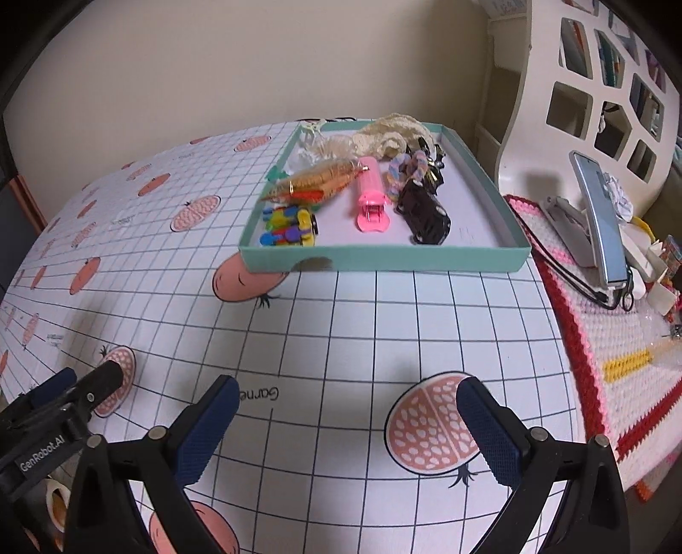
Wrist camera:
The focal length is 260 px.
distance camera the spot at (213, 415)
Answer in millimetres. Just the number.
78

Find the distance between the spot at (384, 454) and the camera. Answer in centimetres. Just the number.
12.6

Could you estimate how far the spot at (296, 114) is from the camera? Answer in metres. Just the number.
0.496

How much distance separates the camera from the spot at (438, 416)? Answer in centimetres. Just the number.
13.6

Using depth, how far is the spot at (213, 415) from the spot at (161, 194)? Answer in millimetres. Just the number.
404

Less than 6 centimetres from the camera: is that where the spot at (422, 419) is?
No

